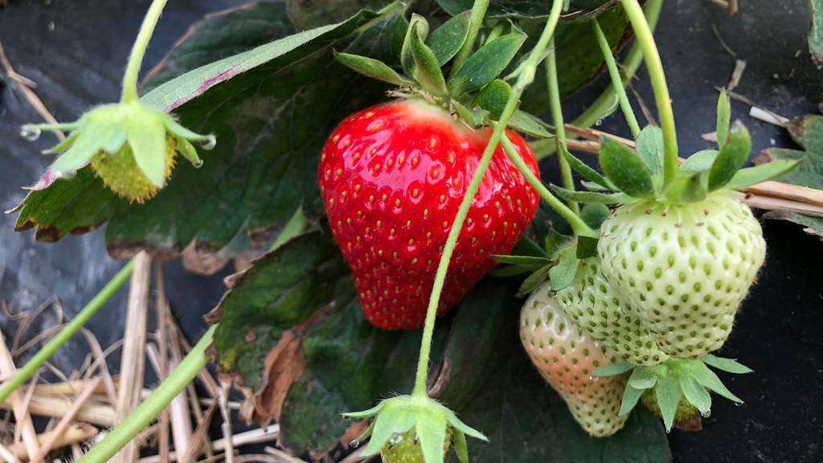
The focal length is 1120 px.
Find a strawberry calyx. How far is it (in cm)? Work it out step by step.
Position in the image: (687, 178)
Edge pixels: (554, 186), (800, 161)
Size in the image = sqrt((800 - 554)^2 + (186 - 161)^2) = 247 px
True size ≈ 3.9 cm
Depth = focal length * true size / size in the image = 1120 * 3.9 / 247 = 17.7 cm
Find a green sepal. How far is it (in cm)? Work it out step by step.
Position in the image: (372, 68)
Edge pixels: (334, 54), (411, 84)
Size in the image = sqrt((411 - 334)^2 + (84 - 54)^2) = 83 px
True size ≈ 1.5 cm
Depth = focal length * true size / size in the image = 1120 * 1.5 / 83 = 20.2 cm
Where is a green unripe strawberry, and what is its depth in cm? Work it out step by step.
Position in the image: (683, 268)
Edge pixels: (628, 203), (732, 324)
Size in the image = sqrt((732 - 628)^2 + (324 - 203)^2) = 160 px
True size ≈ 2.5 cm
Depth = focal length * true size / size in the image = 1120 * 2.5 / 160 = 17.5 cm
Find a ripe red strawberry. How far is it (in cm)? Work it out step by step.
Position in the image: (417, 206)
Edge pixels: (411, 100), (422, 325)
Size in the image = sqrt((422 - 411)^2 + (325 - 100)^2) = 225 px
True size ≈ 4.2 cm
Depth = focal length * true size / size in the image = 1120 * 4.2 / 225 = 20.9 cm
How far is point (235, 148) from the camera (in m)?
0.24
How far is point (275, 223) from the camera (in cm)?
25.4
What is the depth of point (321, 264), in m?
0.25
